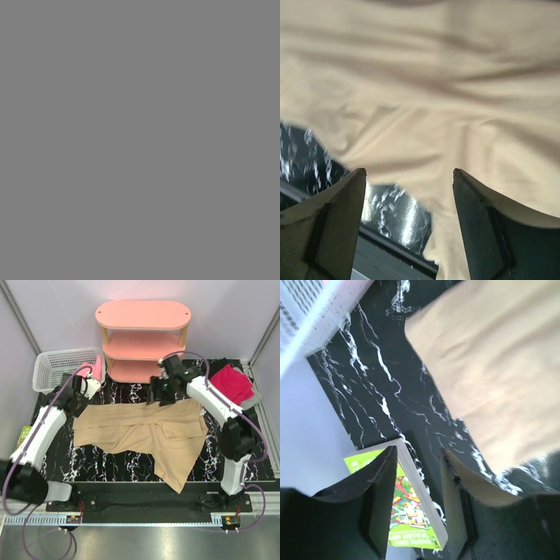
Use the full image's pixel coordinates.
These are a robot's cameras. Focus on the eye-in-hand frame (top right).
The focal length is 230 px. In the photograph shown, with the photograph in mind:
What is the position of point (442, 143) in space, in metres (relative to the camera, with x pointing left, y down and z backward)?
(-0.029, 0.004, -0.300)

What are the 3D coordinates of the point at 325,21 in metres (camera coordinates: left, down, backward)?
(0.127, -0.160, -0.309)

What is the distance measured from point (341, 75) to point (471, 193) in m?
0.291

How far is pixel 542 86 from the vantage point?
0.224 m

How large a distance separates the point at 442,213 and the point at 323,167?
0.797ft

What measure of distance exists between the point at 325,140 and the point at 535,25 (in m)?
0.343

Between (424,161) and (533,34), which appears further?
(424,161)

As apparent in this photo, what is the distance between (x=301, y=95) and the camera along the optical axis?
38.4 cm

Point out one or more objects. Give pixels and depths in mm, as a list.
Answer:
- tan cloth (426, 87): 280 mm

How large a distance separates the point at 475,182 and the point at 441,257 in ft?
1.026

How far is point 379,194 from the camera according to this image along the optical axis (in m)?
0.396

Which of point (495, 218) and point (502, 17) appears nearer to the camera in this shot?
point (495, 218)

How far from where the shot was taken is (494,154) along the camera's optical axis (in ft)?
0.900

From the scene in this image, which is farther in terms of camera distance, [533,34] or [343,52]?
[343,52]

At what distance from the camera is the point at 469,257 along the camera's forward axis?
0.365ft

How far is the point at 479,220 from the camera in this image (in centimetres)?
9.3

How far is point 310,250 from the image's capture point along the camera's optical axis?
0.068 metres

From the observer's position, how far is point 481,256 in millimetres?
91
